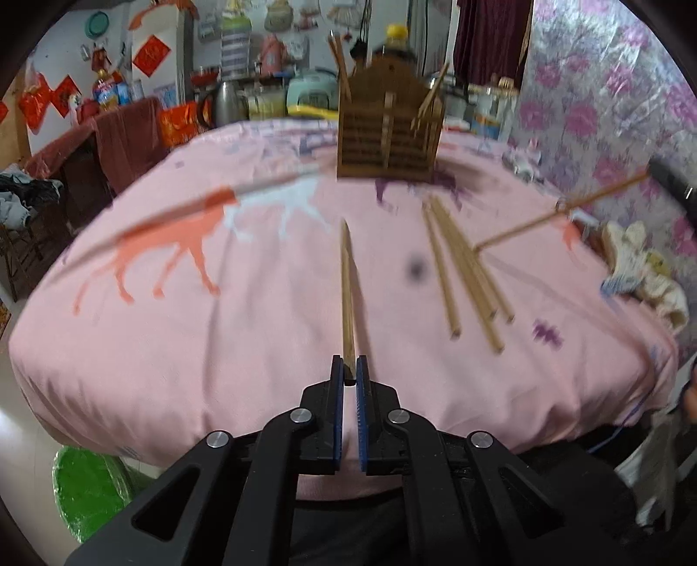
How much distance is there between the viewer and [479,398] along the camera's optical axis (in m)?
0.14

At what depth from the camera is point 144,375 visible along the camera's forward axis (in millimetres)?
133

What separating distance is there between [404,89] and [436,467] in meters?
0.44

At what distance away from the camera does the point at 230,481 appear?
0.178ft

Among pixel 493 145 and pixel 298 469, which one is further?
pixel 493 145

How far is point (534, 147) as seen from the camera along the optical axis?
0.61 m

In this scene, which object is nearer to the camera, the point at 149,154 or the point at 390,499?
the point at 390,499

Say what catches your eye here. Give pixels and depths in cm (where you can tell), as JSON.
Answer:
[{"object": "pink tablecloth", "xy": [174, 347], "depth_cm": 15.2}, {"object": "green bin", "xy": [86, 491]}, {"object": "wooden holder", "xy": [388, 130], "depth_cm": 31.4}]

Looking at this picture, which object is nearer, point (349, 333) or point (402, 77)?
point (349, 333)

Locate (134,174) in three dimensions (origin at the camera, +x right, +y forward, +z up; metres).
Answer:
(-1.485, 1.249, 0.840)

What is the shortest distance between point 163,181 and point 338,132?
320mm

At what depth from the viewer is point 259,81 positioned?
1.52 metres

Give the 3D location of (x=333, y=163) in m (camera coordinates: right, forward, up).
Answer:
(-0.027, 0.396, 0.215)

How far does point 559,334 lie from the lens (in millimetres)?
183

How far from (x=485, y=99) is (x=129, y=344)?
113.9 centimetres

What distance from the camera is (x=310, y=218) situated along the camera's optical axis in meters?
0.28

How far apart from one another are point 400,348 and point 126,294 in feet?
0.78

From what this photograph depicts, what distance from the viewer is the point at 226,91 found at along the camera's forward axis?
0.73 meters
